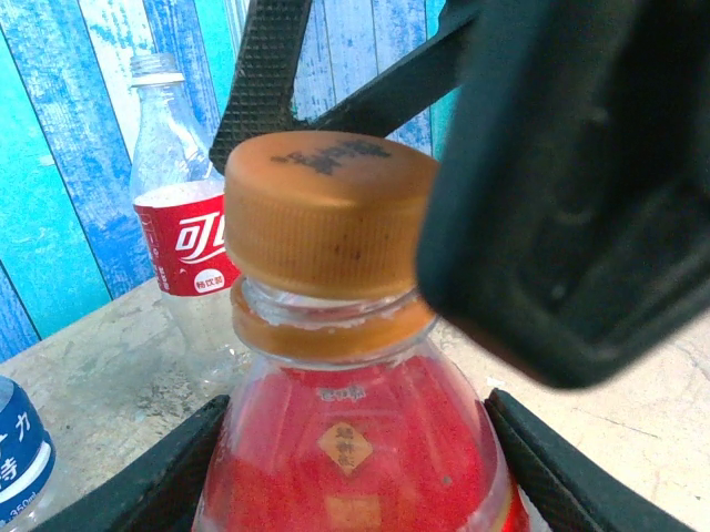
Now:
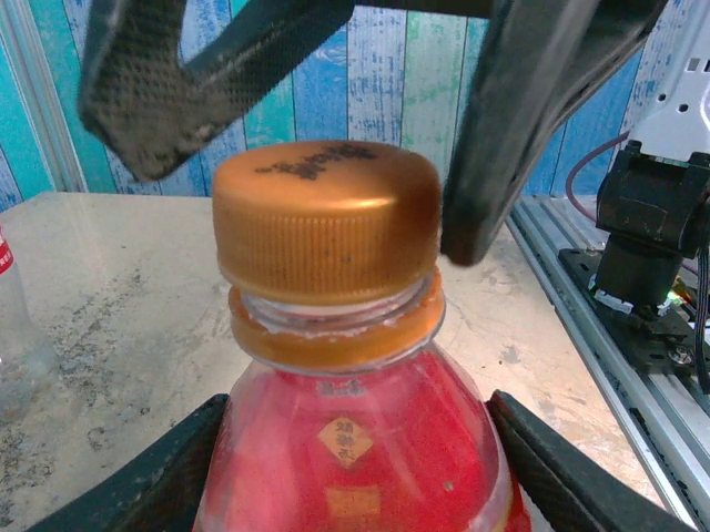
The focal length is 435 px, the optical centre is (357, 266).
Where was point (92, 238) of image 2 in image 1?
hidden
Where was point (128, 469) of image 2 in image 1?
on the gripper
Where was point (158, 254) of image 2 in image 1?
hidden
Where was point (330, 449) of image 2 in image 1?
moved
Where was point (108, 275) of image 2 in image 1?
hidden
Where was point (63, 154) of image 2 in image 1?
hidden
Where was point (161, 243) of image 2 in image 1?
hidden
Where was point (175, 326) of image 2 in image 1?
hidden
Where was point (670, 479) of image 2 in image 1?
out of view
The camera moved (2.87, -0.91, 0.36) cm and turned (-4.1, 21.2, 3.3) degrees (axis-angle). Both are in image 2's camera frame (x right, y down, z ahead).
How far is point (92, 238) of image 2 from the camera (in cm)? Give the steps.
In image 1: hidden, so can't triangulate
Depth by eye ≈ 53.7 cm
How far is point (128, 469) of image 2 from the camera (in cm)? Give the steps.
In image 1: it moves with the camera, so can't triangulate
Depth by eye ≈ 6.3 cm
